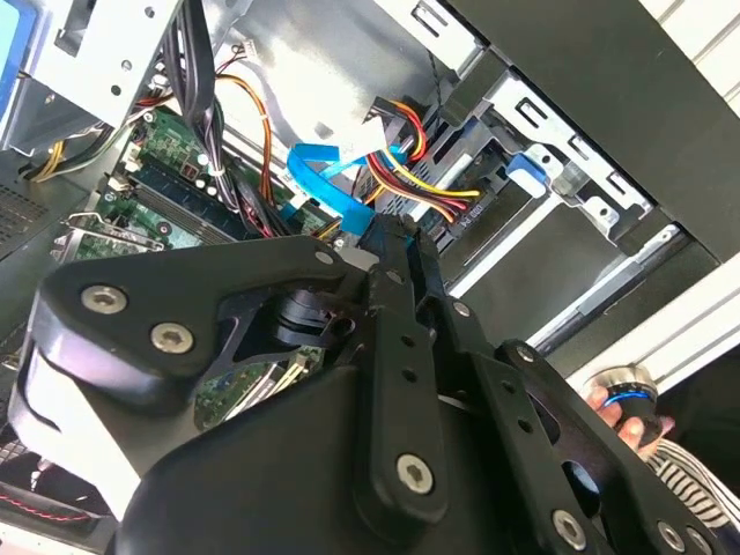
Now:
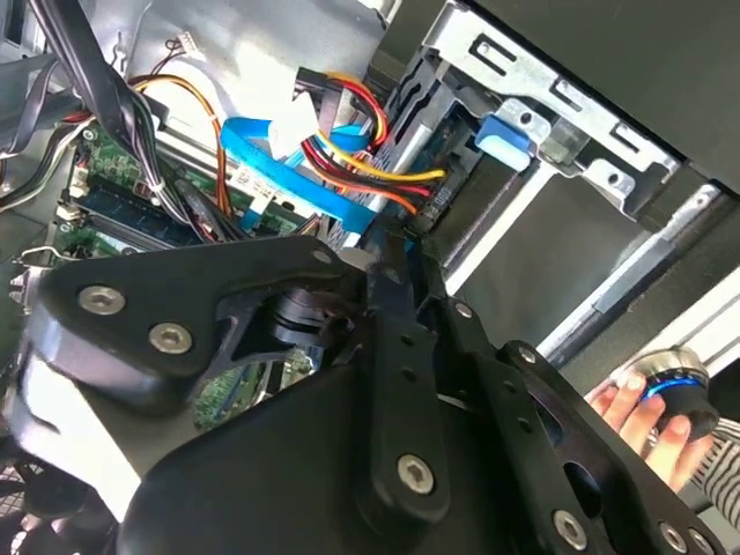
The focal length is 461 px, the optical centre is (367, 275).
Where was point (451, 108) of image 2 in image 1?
[488, 143]
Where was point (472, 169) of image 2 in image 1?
[498, 192]
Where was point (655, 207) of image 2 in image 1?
[631, 237]
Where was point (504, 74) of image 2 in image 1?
[537, 127]
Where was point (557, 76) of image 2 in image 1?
[574, 134]
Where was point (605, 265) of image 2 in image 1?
[589, 278]
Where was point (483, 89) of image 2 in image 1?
[520, 135]
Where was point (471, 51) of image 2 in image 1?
[516, 108]
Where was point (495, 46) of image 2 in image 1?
[534, 107]
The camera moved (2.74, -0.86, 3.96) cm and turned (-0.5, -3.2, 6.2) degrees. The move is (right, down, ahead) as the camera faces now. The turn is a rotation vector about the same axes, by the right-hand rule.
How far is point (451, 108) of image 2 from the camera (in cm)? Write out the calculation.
In image 1: (488, 143)
Lens distortion: small
Corrected for the turn = (488, 143) rotated by (0.5, 3.2, -6.2) degrees = (501, 123)
Shift in x = 501 − 451 = 50 px
Pixels from centre = 501 − 367 = 134 px
Depth = (focal length × move right − pixels from centre × move ahead) / shift = (461 × 2.74 − 134 × 3.96) / 50 = (1263.14 − 530.64) / 50 = 732.5 / 50 = 14.7 cm
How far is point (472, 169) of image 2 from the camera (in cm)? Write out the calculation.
In image 1: (498, 192)
Lens distortion: small
Corrected for the turn = (498, 192) rotated by (0.5, 3.2, -6.2) degrees = (516, 171)
Shift in x = 516 − 472 = 44 px
Pixels from centre = 516 − 367 = 149 px
Depth = (focal length × move right − pixels from centre × move ahead) / shift = (461 × 2.74 − 149 × 3.96) / 44 = (1263.14 − 590.04) / 44 = 673.1 / 44 = 15.3 cm
